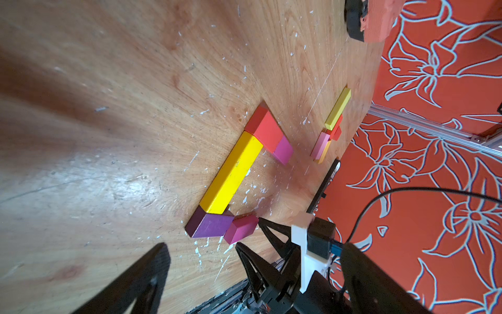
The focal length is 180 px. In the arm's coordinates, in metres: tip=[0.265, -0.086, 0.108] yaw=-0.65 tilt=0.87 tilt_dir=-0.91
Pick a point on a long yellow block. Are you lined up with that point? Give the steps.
Long yellow block: pixel (223, 186)
Spot straight below the gripper: (169, 169)
Gap right in the picture ≈ 0.040 m
Gap up in the picture ≈ -0.043 m
Picture right, in the arm's axes = (cos(yaw), sin(yaw)) = (cos(-0.65), sin(-0.65)) = (0.796, -0.605)
Picture up, in the arm's axes = (-sin(yaw), cos(yaw)) = (0.605, 0.796)
Move = gap right * picture right + gap up * picture up = 0.040 * (0.796, -0.605) + (-0.043) * (0.605, 0.796) = (0.006, -0.058) m
Target = tip + move = (0.265, -0.086) + (0.006, -0.058) = (0.271, -0.144) m
Distance to move = sqrt(0.006^2 + (-0.058)^2) = 0.058 m
Lined up (within 0.02 m)? 0.058 >= 0.02, so no
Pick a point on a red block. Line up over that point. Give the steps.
Red block: pixel (262, 127)
Spot straight below the gripper: (169, 169)
Gap right in the picture ≈ 0.097 m
Gap up in the picture ≈ 0.001 m
Picture right, in the arm's axes = (cos(yaw), sin(yaw)) = (cos(-0.65), sin(-0.65)) = (0.796, -0.605)
Picture up, in the arm's axes = (-sin(yaw), cos(yaw)) = (0.605, 0.796)
Move = gap right * picture right + gap up * picture up = 0.097 * (0.796, -0.605) + 0.001 * (0.605, 0.796) = (0.078, -0.058) m
Target = tip + move = (0.265, -0.086) + (0.078, -0.058) = (0.343, -0.144) m
Distance to move = sqrt(0.078^2 + (-0.058)^2) = 0.097 m
Lined up already (within 0.02 m)? 0.097 >= 0.02, so no
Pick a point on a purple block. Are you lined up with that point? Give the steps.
Purple block: pixel (206, 225)
Spot straight below the gripper: (169, 169)
Gap right in the picture ≈ 0.012 m
Gap up in the picture ≈ -0.077 m
Picture right, in the arm's axes = (cos(yaw), sin(yaw)) = (cos(-0.65), sin(-0.65)) = (0.796, -0.605)
Picture up, in the arm's axes = (-sin(yaw), cos(yaw)) = (0.605, 0.796)
Move = gap right * picture right + gap up * picture up = 0.012 * (0.796, -0.605) + (-0.077) * (0.605, 0.796) = (-0.037, -0.069) m
Target = tip + move = (0.265, -0.086) + (-0.037, -0.069) = (0.228, -0.155) m
Distance to move = sqrt((-0.037)^2 + (-0.069)^2) = 0.078 m
Lined up (within 0.02 m)? 0.078 >= 0.02, so no
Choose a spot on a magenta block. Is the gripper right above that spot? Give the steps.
Magenta block: pixel (243, 226)
Spot straight below the gripper: (169, 169)
Gap right in the picture ≈ 0.063 m
Gap up in the picture ≈ -0.143 m
Picture right, in the arm's axes = (cos(yaw), sin(yaw)) = (cos(-0.65), sin(-0.65)) = (0.796, -0.605)
Picture up, in the arm's axes = (-sin(yaw), cos(yaw)) = (0.605, 0.796)
Move = gap right * picture right + gap up * picture up = 0.063 * (0.796, -0.605) + (-0.143) * (0.605, 0.796) = (-0.036, -0.152) m
Target = tip + move = (0.265, -0.086) + (-0.036, -0.152) = (0.229, -0.238) m
Distance to move = sqrt((-0.036)^2 + (-0.152)^2) = 0.156 m
Lined up (within 0.02 m)? 0.156 >= 0.02, so no
